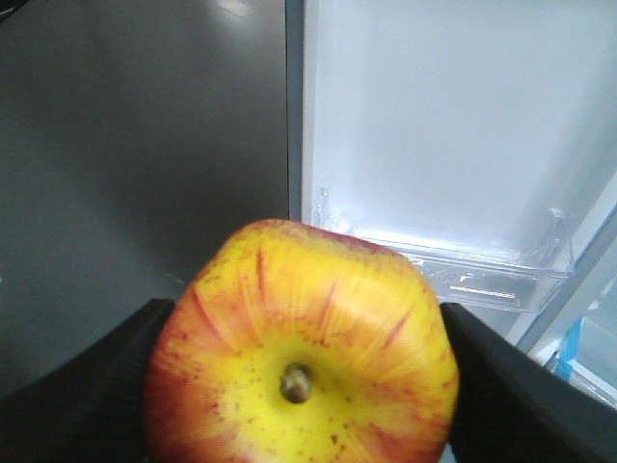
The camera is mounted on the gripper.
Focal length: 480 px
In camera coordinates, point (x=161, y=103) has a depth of 175.4 cm.
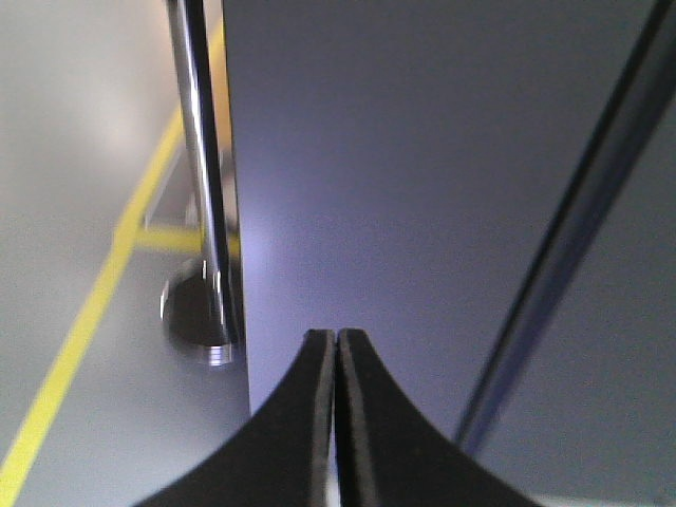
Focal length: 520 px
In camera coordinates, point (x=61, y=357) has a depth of 128.2 cm.
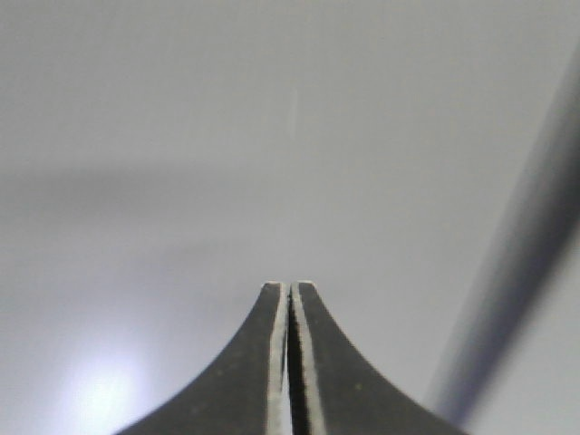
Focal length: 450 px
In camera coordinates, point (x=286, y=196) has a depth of 23.6 cm.
